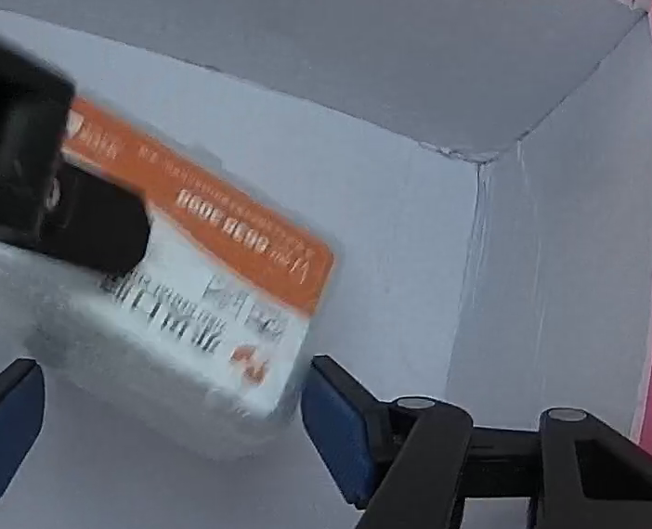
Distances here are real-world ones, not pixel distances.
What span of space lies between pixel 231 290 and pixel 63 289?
29 millimetres

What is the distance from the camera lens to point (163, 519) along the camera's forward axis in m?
0.175

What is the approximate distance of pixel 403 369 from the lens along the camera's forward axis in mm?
206

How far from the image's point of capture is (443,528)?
0.232 ft

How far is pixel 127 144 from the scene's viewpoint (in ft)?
0.404

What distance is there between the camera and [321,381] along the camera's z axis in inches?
4.83

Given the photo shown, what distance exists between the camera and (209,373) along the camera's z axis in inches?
4.59

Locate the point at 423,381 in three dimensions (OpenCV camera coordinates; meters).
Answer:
(0.030, 0.035, 0.207)

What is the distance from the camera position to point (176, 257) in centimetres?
12.0

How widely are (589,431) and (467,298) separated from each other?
11.9 centimetres

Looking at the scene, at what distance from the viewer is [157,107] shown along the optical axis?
201 mm

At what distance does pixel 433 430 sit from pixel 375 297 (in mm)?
113

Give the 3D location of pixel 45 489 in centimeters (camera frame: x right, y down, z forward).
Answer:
(-7.2, 6.1, 16.8)

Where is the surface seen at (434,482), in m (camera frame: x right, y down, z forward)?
(0.014, 0.026, 0.080)

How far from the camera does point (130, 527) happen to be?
0.563ft
